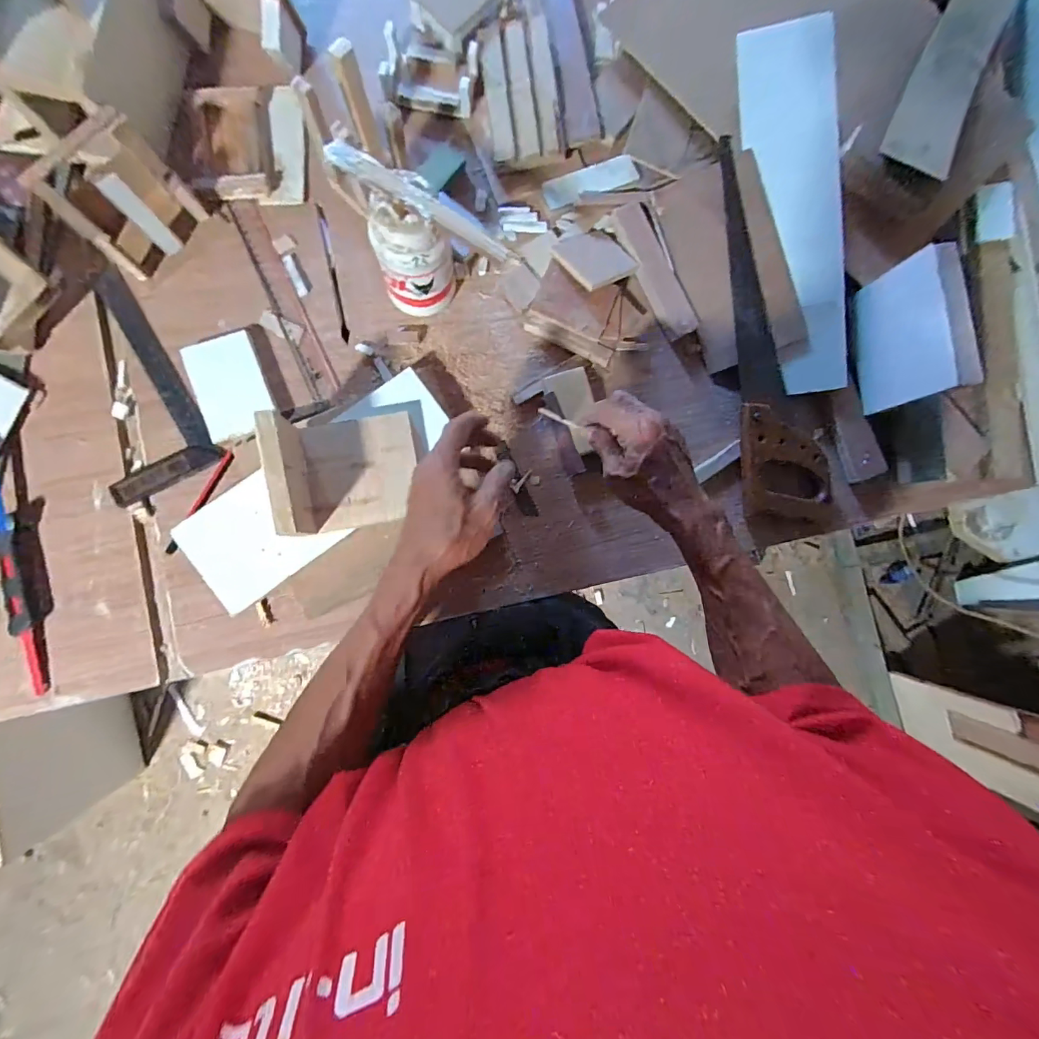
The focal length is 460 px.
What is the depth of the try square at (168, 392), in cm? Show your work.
Endpoints: (98, 277), (209, 468)
Physical span ≈ 24.3 cm
Span in pixels = √((209 - 98)² + (468 - 277)²) = 221 px
Depth = focal length · physical span / span in pixels = 460 · 24.3 / 221 = 50.6 cm
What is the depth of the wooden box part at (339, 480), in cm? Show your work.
Endpoints: (259, 454), (422, 454)
Physical span ≈ 15.8 cm
Span in pixels = 422 - 259 = 163 px
Depth = focal length · physical span / span in pixels = 460 · 15.8 / 163 = 44.6 cm
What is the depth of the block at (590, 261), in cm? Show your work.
Endpoints: (552, 248), (637, 266)
Physical span ≈ 10.2 cm
Span in pixels = √((637 - 552)² + (266 - 248)²) = 87 px
Depth = focal length · physical span / span in pixels = 460 · 10.2 / 87 = 53.9 cm
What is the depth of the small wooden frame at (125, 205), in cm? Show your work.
Endpoints: (58, 138), (175, 255)
Physical span ≈ 17.1 cm
Span in pixels = √((175 - 58)² + (255 - 138)²) = 165 px
Depth = focal length · physical span / span in pixels = 460 · 17.1 / 165 = 47.7 cm
